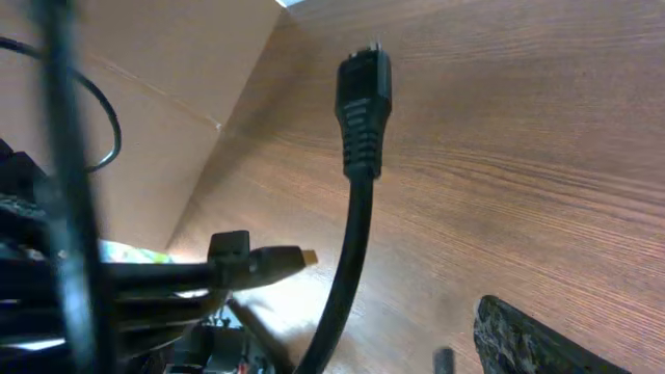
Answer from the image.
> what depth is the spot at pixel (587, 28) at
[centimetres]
The depth is 36.8 cm.
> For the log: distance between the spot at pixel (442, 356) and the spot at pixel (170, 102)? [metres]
Best guess: 0.871 m.
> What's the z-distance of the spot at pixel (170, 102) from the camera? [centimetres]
Approximately 89.8 cm.
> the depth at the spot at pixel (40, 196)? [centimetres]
The spot at pixel (40, 196) sits about 18.9 cm away.
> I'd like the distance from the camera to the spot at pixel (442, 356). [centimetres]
It's about 34.2 cm away.
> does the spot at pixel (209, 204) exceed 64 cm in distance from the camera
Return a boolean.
true
